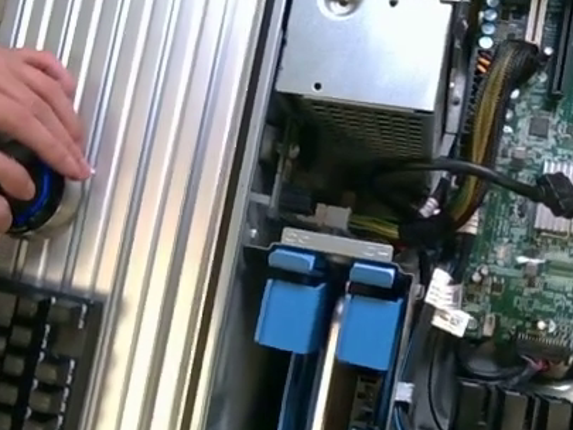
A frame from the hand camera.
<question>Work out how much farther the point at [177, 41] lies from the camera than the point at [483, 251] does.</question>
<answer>Roughly 4.0 inches.</answer>
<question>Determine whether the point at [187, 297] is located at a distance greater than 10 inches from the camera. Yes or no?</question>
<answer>Yes.</answer>
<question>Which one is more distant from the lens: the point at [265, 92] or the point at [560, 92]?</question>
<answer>The point at [560, 92].</answer>
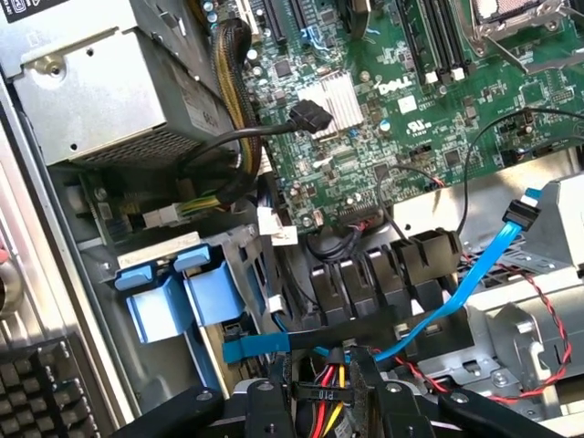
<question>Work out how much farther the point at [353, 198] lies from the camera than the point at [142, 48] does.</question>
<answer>Roughly 5.7 inches.</answer>
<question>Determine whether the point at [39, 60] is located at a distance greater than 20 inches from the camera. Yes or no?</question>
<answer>No.</answer>
